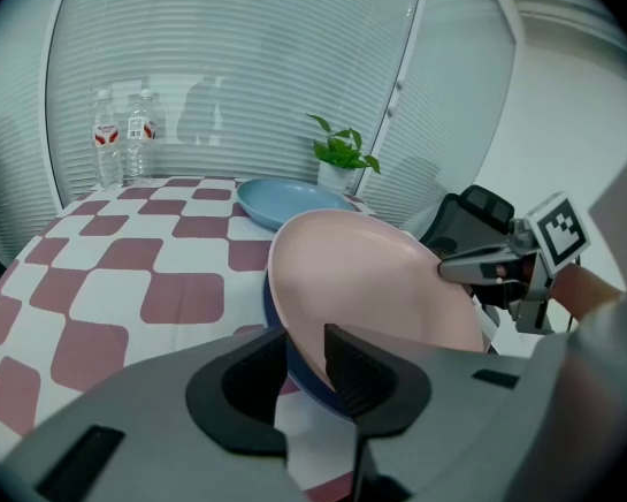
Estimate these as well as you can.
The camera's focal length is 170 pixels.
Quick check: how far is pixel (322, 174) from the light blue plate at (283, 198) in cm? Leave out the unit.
15.2
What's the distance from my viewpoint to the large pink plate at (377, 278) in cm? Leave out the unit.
19.4
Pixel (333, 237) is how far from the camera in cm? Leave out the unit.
20.6
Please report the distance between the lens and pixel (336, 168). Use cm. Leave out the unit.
43.7
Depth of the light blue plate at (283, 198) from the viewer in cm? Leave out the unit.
40.1
